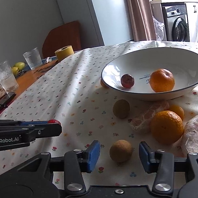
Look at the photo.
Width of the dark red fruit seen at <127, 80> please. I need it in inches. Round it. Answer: 1 inch
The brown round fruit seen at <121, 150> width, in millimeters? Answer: The brown round fruit seen at <121, 150>: about 25 millimeters.
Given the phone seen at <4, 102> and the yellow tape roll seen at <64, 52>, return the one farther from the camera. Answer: Looks like the yellow tape roll.
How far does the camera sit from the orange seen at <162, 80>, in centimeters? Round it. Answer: It's roughly 22 centimeters from the lens.
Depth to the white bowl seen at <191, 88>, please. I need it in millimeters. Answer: Roughly 194 millimeters from the viewpoint.
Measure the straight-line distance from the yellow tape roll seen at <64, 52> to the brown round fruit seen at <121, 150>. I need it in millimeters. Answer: Roughly 559 millimeters in a straight line.
